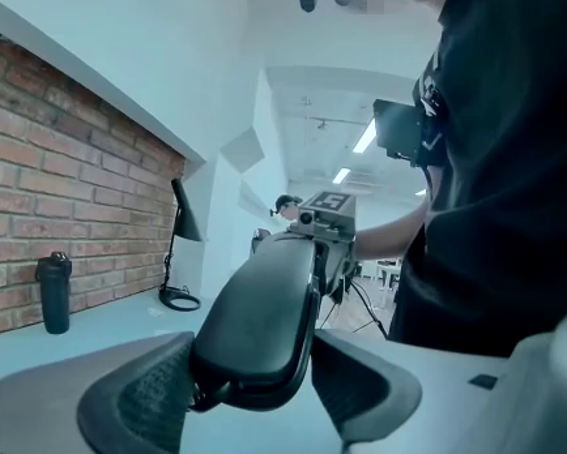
the spot at pixel (165, 136) distance from viewpoint (mm): 637
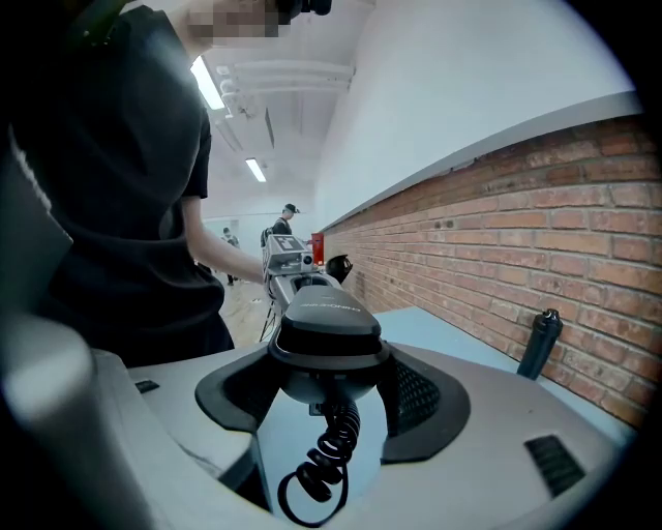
the spot at pixel (281, 189) distance from viewpoint (mm): 4208
